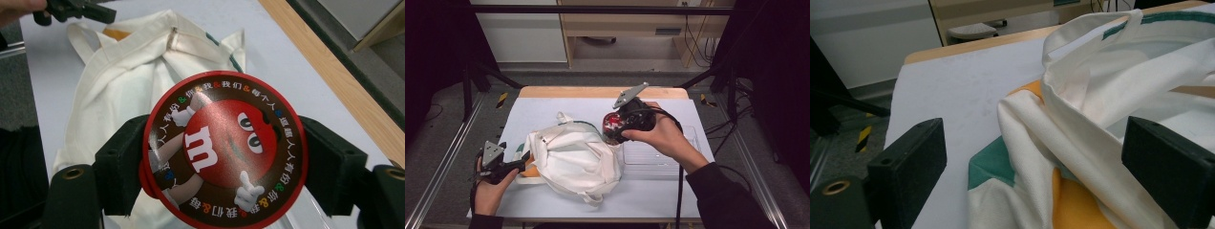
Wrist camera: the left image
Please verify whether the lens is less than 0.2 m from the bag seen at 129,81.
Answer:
No
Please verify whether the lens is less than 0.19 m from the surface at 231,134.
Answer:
Yes
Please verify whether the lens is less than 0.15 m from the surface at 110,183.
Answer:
Yes
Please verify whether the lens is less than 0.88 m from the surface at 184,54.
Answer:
Yes
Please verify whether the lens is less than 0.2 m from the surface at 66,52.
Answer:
No
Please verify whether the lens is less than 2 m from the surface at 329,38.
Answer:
Yes
